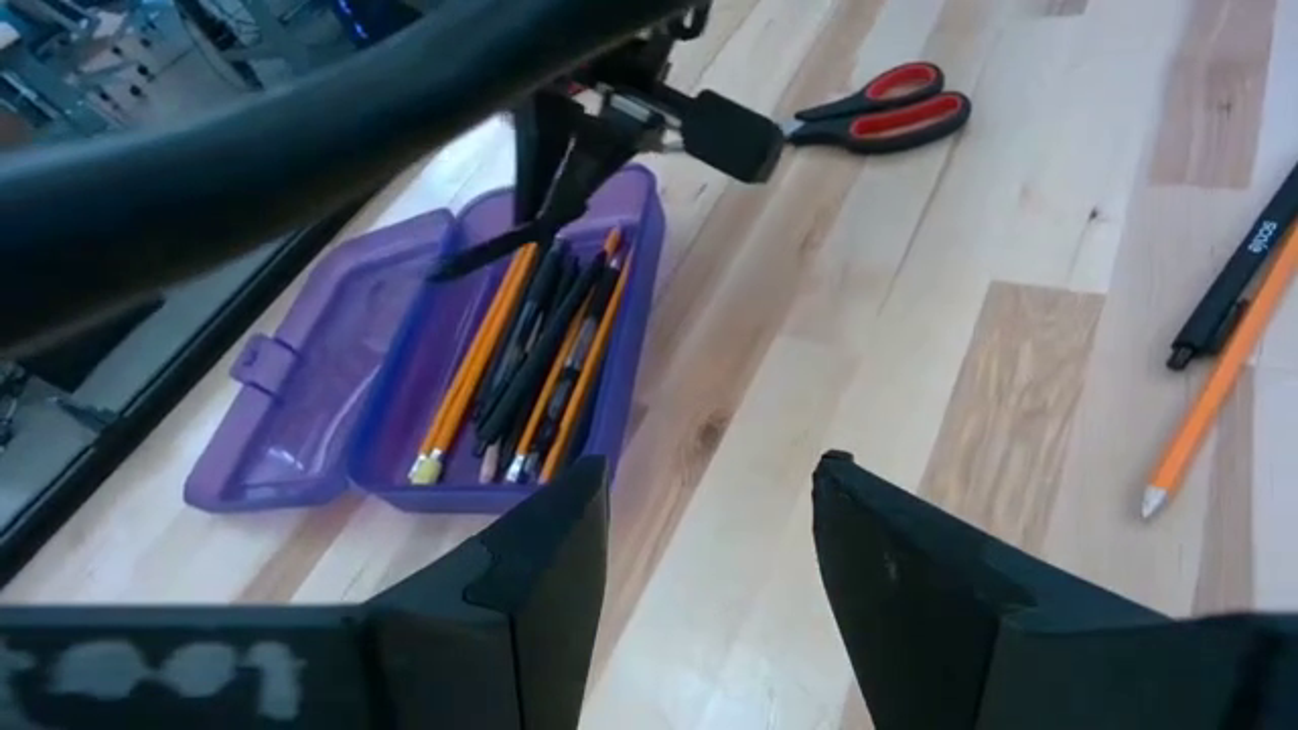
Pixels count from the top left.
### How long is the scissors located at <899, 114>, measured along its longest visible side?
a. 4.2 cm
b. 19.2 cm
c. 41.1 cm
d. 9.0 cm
d.

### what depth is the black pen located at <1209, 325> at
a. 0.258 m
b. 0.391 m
a.

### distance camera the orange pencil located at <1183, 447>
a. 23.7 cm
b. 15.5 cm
a.

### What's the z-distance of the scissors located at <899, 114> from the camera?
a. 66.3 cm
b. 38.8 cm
b.

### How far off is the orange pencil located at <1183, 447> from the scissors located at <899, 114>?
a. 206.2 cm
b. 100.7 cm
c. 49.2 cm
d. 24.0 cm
d.

